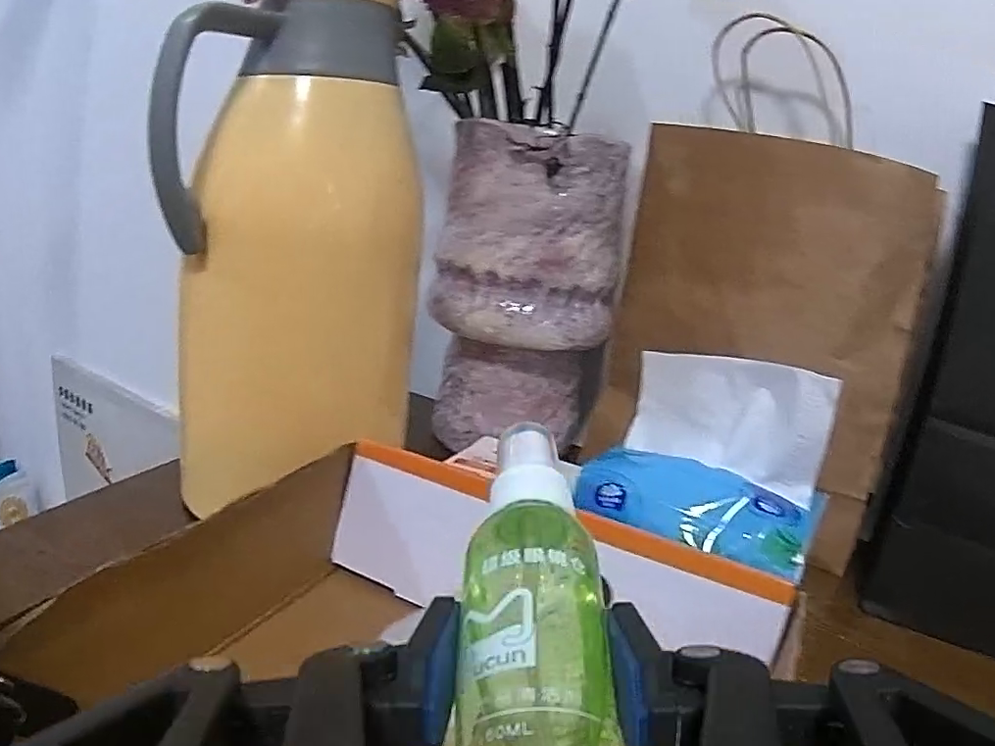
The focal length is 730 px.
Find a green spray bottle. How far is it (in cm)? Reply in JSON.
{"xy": [537, 638], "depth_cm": 11.7}
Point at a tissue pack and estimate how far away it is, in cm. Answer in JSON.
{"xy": [694, 508], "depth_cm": 38.1}
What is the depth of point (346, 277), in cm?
35.4
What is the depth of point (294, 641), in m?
0.317
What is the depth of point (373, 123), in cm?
34.6
